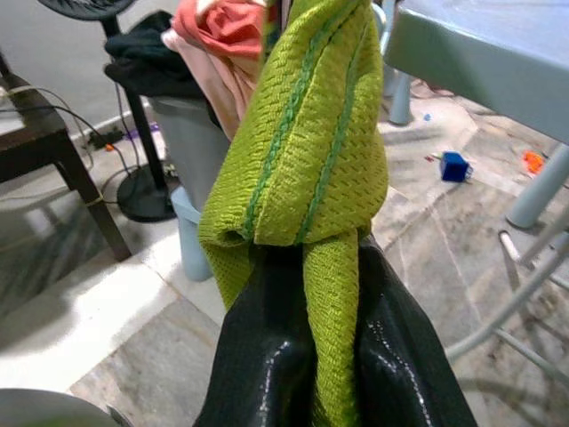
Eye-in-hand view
- Find which of the point at (438,227) and the point at (137,52) lies farther from the camera.
= point at (438,227)
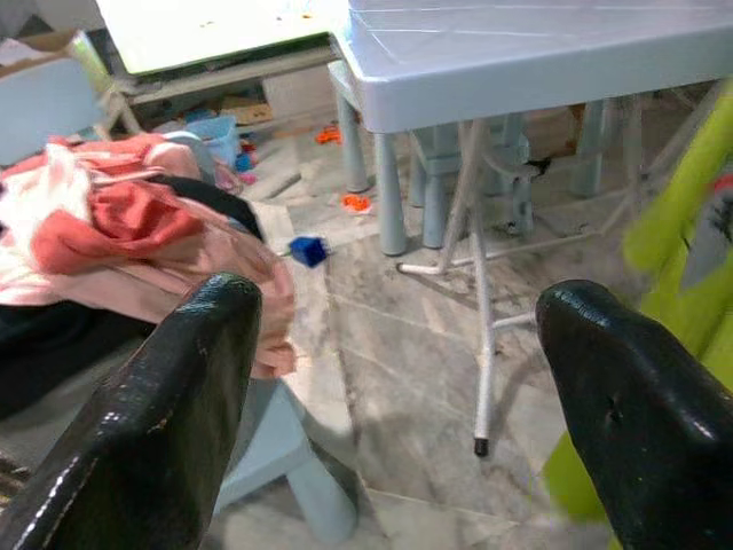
- Find which of the point at (536,32) and the point at (57,140) lies farther from the camera.
= point at (57,140)
